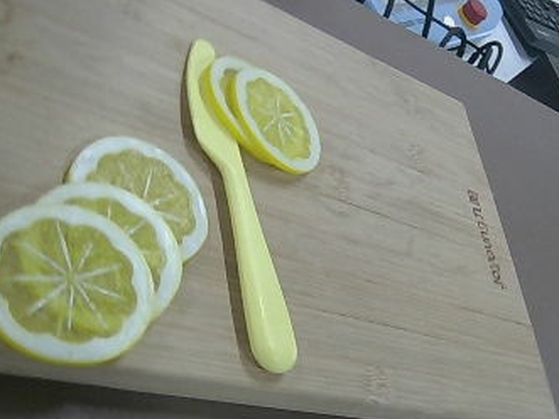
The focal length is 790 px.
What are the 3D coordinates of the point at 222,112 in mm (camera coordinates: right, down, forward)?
(-25, -43, 355)

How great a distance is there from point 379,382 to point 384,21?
30.7cm

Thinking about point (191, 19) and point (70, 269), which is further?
point (191, 19)

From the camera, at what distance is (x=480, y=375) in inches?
15.39

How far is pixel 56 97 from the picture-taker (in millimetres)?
314

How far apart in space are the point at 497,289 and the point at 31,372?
0.904 ft

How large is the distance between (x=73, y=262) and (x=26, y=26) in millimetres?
111

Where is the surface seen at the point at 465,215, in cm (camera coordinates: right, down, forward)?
(11.1, 0.3, 46.3)

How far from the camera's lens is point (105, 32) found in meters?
0.351

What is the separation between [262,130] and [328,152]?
0.185 ft

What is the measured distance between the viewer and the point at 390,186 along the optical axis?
1.401 ft

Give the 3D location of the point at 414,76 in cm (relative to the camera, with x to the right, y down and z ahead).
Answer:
(9.5, -9.3, 55.0)

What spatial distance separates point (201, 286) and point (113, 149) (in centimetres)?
6.2

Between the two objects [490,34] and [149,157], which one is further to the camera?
[490,34]

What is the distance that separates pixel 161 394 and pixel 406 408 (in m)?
0.115

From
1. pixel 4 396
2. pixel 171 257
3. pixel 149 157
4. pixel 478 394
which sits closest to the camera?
pixel 4 396

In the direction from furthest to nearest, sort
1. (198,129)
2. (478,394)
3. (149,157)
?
(478,394), (198,129), (149,157)

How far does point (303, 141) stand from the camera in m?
0.386

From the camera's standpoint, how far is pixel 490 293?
1.431 ft

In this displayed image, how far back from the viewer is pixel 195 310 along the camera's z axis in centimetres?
29.8

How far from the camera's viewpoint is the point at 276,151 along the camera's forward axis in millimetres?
362

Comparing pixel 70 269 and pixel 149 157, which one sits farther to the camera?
pixel 149 157

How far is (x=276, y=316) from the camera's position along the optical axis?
310mm
